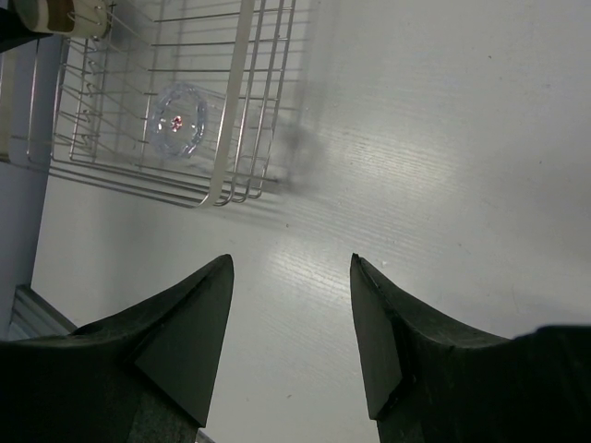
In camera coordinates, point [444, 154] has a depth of 0.306 metres.
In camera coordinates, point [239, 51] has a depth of 0.286 metres.
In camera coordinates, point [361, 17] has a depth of 0.344 metres.
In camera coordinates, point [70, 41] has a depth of 0.596 metres.
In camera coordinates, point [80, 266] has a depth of 0.583 metres.
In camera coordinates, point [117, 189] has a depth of 0.534 metres.
